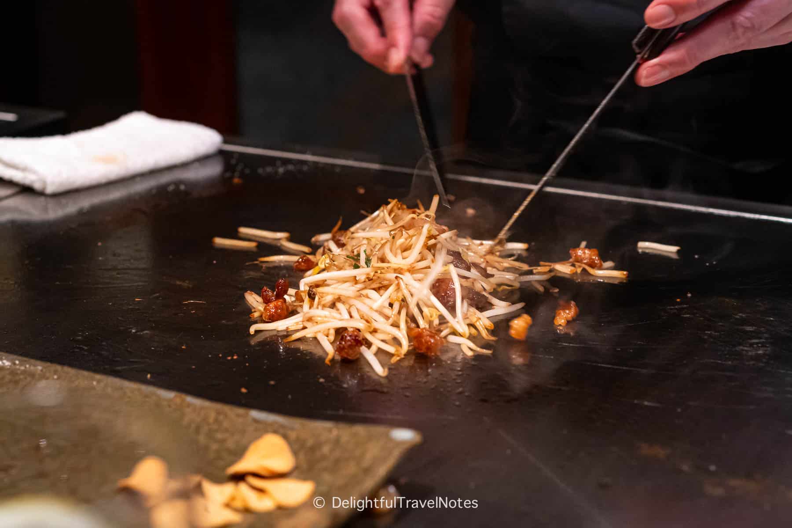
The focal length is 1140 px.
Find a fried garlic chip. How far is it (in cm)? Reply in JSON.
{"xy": [265, 457], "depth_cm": 48.6}
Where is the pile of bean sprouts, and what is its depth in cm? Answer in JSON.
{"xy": [405, 282], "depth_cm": 62.6}
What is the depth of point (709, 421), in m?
0.539
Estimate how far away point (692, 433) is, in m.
0.530
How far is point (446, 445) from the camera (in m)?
0.518
